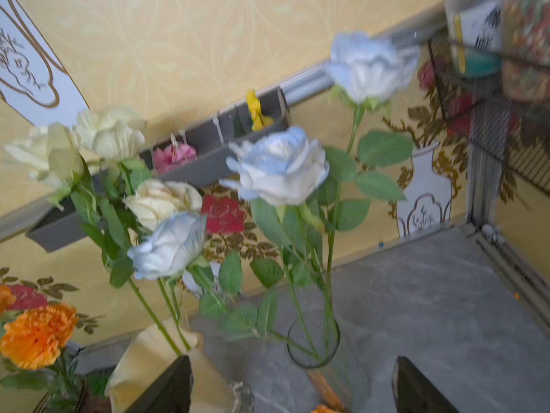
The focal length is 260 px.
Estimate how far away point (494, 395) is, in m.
0.396
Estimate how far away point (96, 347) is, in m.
0.767
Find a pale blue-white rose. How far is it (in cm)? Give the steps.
Location: (280, 166)
Edges: (264, 137), (282, 204)
Apparent size = sqrt((282 - 264)^2 + (204 - 137)^2) = 69 px
True size ≈ 5.3 cm
Distance = focal length * true size / apparent size = 260 * 5.3 / 69 = 20.0 cm
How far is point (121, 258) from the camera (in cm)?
30.7
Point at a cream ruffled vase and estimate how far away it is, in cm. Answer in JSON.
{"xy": [221, 407], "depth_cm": 45.4}
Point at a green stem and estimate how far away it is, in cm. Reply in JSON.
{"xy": [182, 334], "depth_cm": 39.1}
